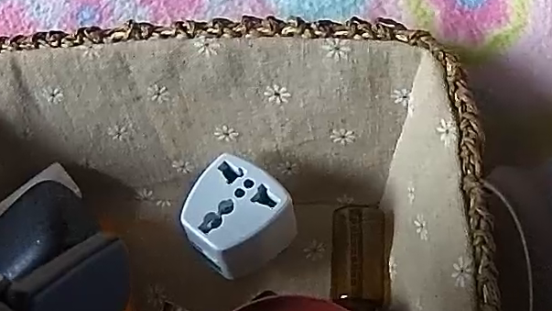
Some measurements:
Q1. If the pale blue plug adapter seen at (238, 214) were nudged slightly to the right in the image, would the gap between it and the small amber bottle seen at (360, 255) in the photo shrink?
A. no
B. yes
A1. B.

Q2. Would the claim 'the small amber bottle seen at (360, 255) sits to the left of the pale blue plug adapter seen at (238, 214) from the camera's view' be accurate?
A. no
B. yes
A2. A.

